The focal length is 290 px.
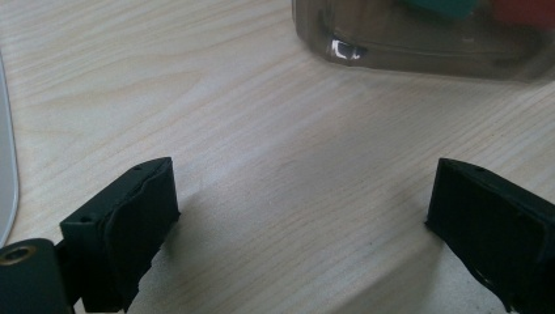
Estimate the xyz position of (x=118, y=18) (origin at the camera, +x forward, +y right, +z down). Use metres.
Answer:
(0.149, -0.084, -0.073)

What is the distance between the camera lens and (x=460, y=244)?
75 millimetres

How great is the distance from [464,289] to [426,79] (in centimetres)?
8.8

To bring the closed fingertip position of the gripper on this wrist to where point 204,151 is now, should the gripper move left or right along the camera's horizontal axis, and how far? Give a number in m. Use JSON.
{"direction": "left", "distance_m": 0.039}

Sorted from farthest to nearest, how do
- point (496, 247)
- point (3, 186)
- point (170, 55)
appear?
point (170, 55)
point (3, 186)
point (496, 247)

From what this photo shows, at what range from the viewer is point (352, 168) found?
11.2 cm

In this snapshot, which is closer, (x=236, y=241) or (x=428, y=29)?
(x=236, y=241)

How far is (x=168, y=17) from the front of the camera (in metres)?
0.149

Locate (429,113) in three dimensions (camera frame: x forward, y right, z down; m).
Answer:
(0.122, 0.066, -0.019)

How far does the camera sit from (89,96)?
12.7 centimetres

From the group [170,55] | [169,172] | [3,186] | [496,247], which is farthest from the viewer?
[170,55]

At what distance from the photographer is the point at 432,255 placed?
0.097 meters

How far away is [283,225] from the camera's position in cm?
10.2

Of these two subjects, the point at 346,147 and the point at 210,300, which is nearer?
the point at 210,300

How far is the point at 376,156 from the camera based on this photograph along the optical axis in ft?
0.372

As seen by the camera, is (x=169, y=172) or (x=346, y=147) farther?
(x=346, y=147)

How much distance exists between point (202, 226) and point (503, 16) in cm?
17.7

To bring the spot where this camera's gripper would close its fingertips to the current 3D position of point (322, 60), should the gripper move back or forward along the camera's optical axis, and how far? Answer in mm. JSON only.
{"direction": "forward", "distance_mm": 22}

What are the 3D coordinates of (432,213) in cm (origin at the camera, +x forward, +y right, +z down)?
(9.6, 5.3, 1.9)

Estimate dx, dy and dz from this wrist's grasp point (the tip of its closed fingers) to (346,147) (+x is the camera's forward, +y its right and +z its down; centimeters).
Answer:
(0.2, 1.8, -1.2)

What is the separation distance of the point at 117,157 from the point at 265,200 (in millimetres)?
63

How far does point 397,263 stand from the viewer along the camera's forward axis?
0.316 feet

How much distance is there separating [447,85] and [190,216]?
4.89 inches

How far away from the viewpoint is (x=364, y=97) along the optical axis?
12.6cm

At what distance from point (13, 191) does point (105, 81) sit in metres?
0.057

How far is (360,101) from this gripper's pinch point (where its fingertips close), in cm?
4.3

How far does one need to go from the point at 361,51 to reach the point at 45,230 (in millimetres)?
150
